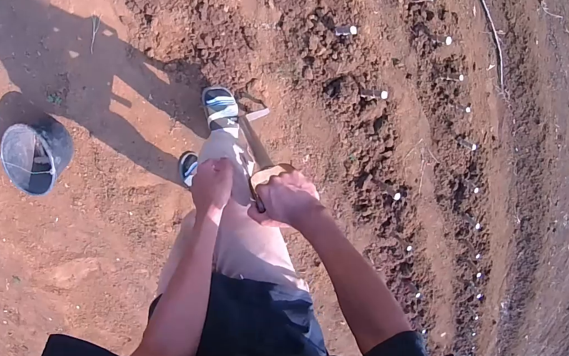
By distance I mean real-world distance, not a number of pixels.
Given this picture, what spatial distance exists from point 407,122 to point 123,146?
119.3 cm

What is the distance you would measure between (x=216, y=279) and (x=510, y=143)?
6.599 feet

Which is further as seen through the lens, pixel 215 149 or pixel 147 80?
pixel 147 80

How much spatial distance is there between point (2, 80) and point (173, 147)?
0.911 meters

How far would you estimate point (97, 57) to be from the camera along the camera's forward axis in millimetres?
1063

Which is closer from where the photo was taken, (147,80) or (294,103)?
(147,80)

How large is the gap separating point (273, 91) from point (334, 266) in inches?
37.08

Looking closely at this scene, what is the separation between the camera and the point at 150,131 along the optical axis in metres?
1.219

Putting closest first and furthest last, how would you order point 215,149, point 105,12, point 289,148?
point 215,149, point 105,12, point 289,148

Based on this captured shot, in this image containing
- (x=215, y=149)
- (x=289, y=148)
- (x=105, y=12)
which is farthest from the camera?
(x=289, y=148)

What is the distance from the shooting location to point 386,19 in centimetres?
126.5

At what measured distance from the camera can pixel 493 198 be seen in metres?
1.829

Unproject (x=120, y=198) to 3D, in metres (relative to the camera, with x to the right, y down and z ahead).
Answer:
(-0.699, 0.097, 1.342)

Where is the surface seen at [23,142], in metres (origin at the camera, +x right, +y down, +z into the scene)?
(-1.151, -0.141, 1.188)

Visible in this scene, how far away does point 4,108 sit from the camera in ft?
3.821

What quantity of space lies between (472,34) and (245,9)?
1.218 meters

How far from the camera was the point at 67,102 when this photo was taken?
3.673 ft

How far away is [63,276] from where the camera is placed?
1483 millimetres

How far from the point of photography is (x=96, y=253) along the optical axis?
155.1 cm

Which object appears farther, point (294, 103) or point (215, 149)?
point (294, 103)

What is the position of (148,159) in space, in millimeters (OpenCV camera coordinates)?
(-527, -67, 1248)

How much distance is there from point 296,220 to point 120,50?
3.206 ft

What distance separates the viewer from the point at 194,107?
4.051 ft
